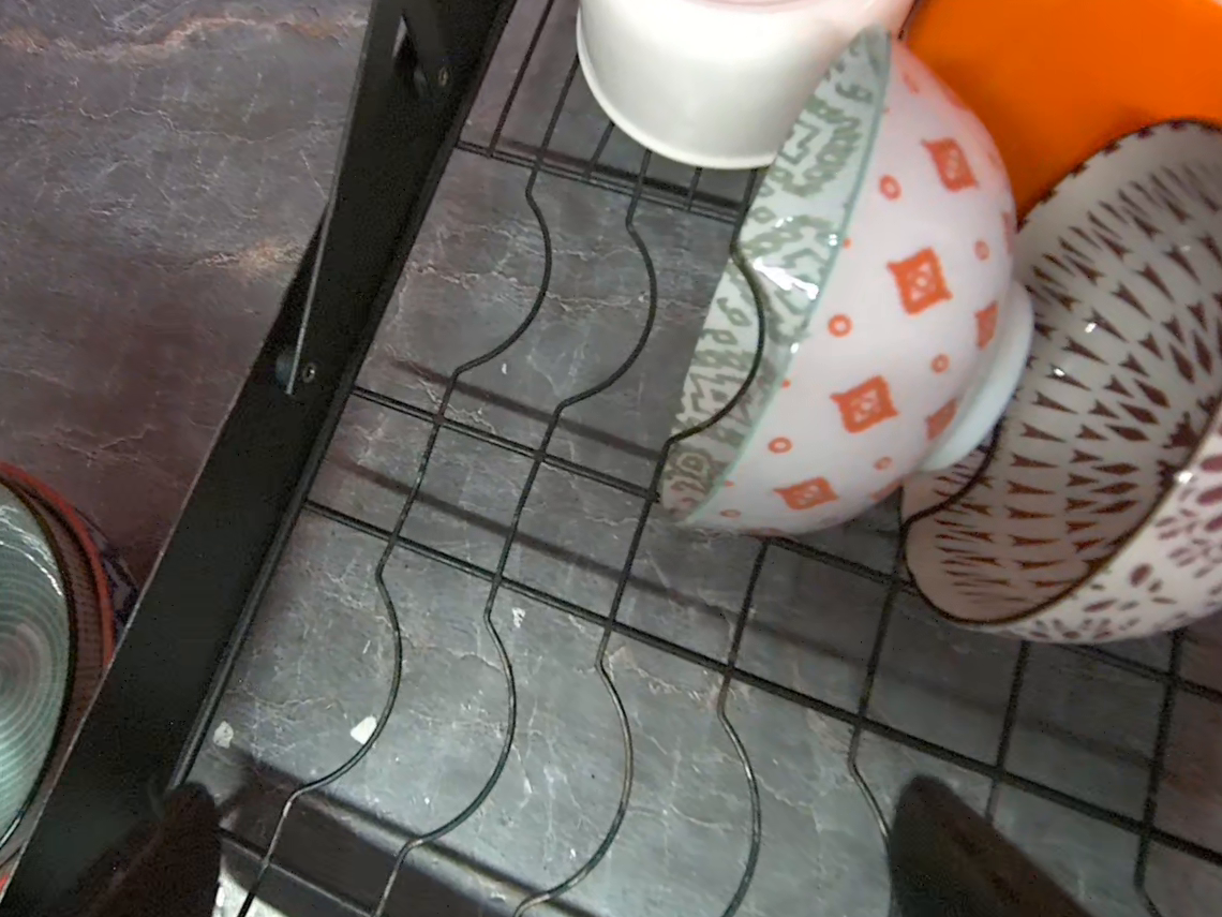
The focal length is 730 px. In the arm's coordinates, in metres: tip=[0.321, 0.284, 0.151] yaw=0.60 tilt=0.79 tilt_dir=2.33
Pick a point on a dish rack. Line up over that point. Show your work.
Dish rack: pixel (242, 479)
Where the gripper would land: (608, 731)
Offset right in the image ~ -0.092 m
Offset up in the image ~ 0.063 m
Image right, in the arm's axes = (cos(yaw), sin(yaw)) = (cos(0.60), sin(0.60)) = (0.825, 0.565)
Image up, in the arm's axes = (-sin(yaw), cos(yaw)) = (-0.565, 0.825)
Move = offset right * image right + offset up * image up = -0.092 * (0.825, 0.565) + 0.063 * (-0.565, 0.825) = (-0.111, 0.000) m
New position = tip + move = (0.321, 0.284) + (-0.111, 0.000) = (0.210, 0.284) m
Length of the move = sqrt((-0.111)**2 + 0.000**2) = 0.111 m
Lined up before moving (within 0.02 m)? 0.111 >= 0.02, so no
